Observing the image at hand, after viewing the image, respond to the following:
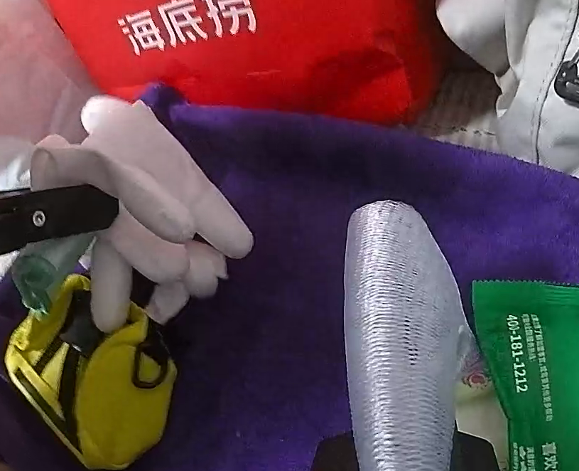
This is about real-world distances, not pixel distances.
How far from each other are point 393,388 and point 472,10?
164mm

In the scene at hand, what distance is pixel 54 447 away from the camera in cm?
16.8

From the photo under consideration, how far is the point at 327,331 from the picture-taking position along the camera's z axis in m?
0.173

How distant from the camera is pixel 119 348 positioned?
16.3cm

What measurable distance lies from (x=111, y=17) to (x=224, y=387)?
0.216m

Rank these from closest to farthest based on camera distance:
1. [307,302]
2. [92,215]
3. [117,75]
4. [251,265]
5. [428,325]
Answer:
1. [428,325]
2. [92,215]
3. [307,302]
4. [251,265]
5. [117,75]

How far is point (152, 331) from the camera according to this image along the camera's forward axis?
170 mm

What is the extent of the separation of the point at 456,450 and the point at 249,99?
0.687 feet

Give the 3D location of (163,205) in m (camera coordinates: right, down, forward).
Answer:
(-0.044, -0.011, 0.146)

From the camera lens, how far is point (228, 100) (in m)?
0.248

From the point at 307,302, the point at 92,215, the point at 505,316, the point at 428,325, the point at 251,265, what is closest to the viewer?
the point at 428,325

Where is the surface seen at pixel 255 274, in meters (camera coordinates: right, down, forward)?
(-0.016, 0.017, 0.202)

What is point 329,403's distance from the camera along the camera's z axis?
0.154m

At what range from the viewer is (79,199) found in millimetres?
151

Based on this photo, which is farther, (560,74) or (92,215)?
(92,215)

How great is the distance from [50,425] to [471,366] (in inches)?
7.34

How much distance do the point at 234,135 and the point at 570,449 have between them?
0.209 metres

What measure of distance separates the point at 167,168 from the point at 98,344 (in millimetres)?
77

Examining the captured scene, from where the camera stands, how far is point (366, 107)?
21.6 centimetres

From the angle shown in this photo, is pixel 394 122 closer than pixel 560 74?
No

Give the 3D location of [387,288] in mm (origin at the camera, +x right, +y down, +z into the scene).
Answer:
(21, 11, 91)

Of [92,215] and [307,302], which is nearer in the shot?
[92,215]

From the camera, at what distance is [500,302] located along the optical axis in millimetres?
130
